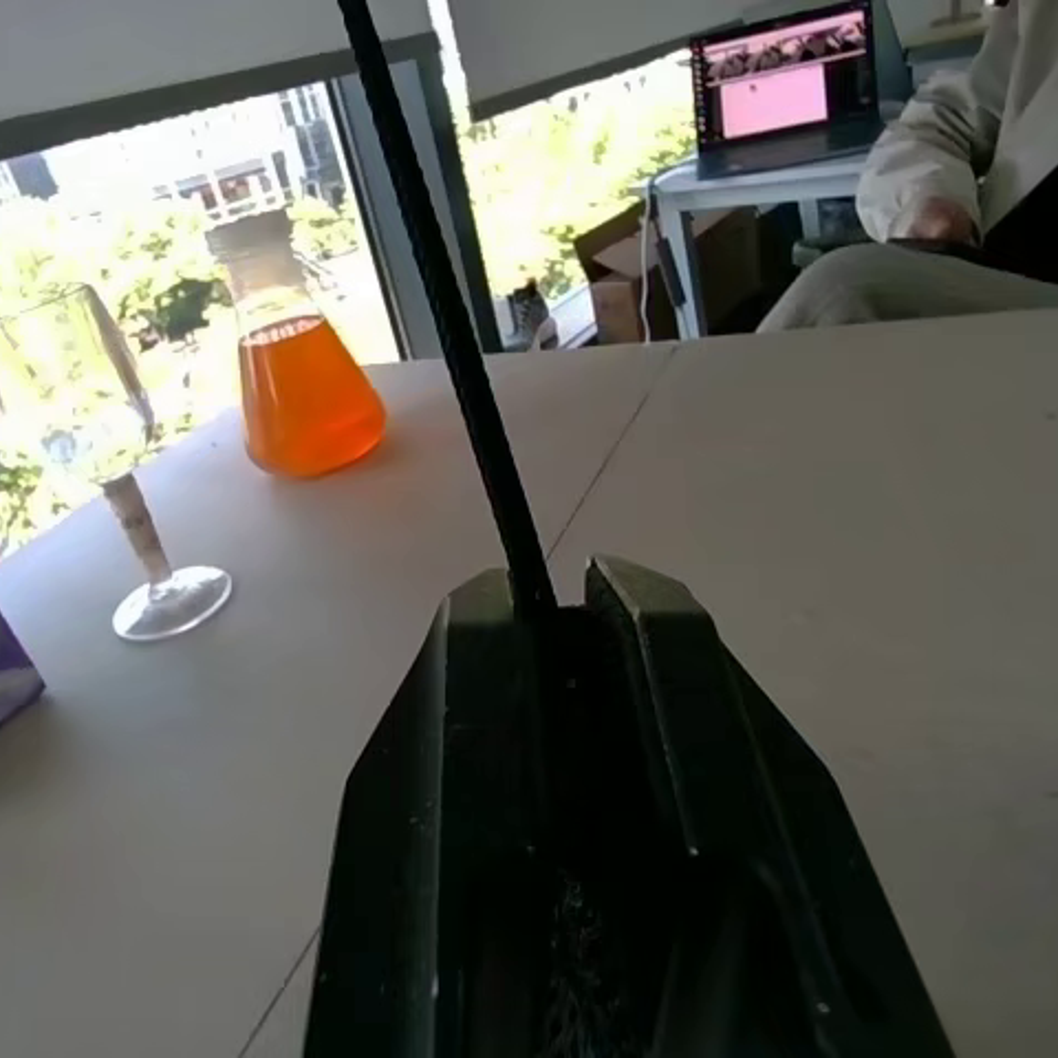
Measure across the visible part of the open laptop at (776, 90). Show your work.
Physical size: about 27.0 cm
Opposite edges: (697, 104), (875, 73)
Size in the image = sqrt((875 - 697)^2 + (104 - 73)^2) = 181 px
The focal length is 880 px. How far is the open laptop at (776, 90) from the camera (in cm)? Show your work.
Distance = focal length * physical size / size in the image = 880 * 27.0 / 181 = 131.3 cm
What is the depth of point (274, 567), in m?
0.480
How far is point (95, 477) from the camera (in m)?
0.422
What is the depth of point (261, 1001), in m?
0.242
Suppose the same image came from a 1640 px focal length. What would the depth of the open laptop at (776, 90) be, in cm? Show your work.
Distance = focal length * physical size / size in the image = 1640 * 27.0 / 181 = 244.6 cm
